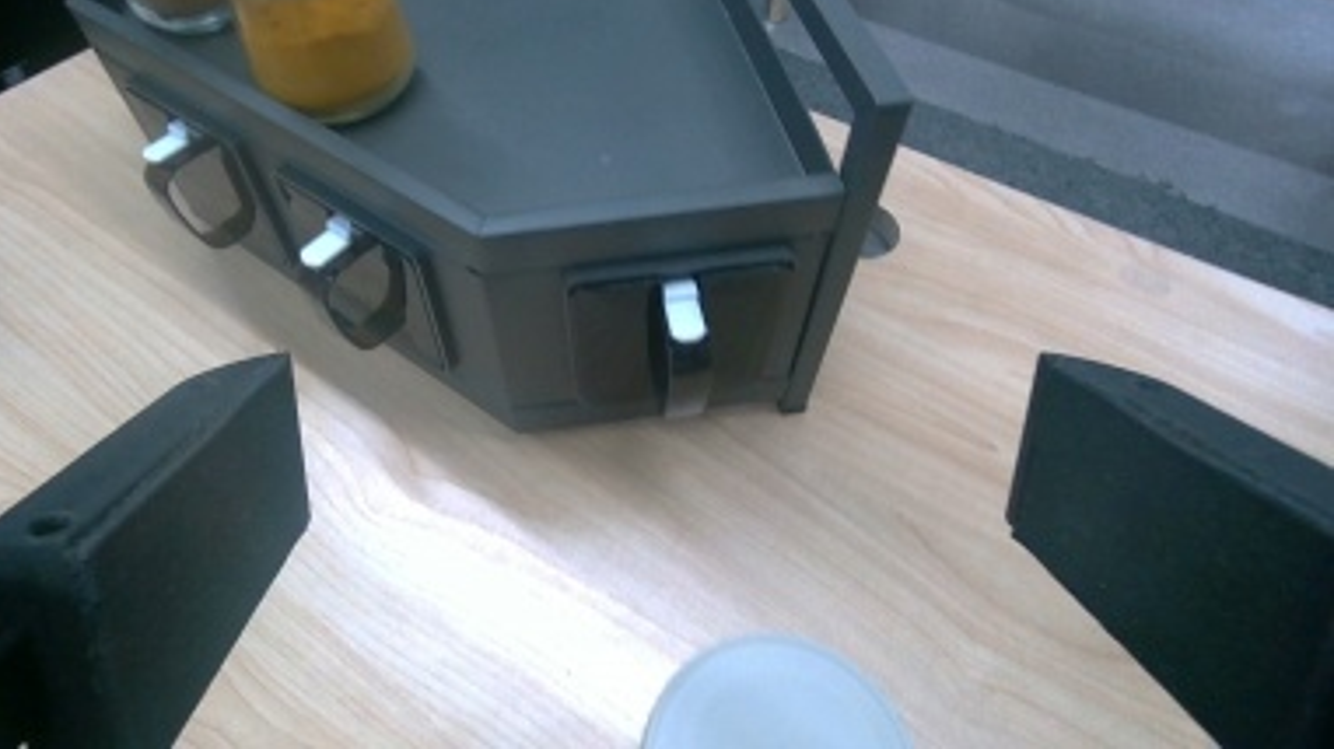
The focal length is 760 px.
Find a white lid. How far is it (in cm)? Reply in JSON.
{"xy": [765, 691], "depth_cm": 15.8}
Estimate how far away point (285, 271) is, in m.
0.400
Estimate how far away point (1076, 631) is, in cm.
29.2
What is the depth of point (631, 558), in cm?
31.4
